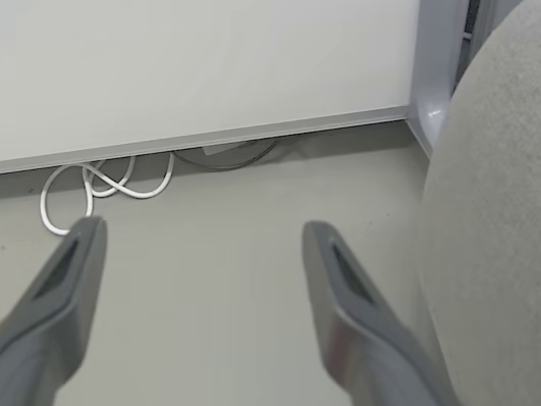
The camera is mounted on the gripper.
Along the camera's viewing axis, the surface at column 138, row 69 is 584 mm out.
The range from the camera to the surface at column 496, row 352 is 262 mm.
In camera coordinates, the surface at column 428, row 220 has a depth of 378 mm.
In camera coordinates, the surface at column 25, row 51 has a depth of 552 mm.
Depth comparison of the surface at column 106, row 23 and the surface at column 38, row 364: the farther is the surface at column 106, row 23.
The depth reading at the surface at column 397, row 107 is 660 mm.
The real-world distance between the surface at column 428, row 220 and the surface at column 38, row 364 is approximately 342 mm.
